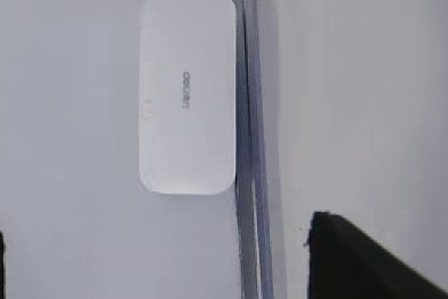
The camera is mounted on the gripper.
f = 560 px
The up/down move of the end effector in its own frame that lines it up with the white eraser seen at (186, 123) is 6.6 cm down.
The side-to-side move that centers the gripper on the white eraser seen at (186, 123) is 2.5 cm to the right.
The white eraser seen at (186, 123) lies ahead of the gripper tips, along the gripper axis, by 22.1 cm.
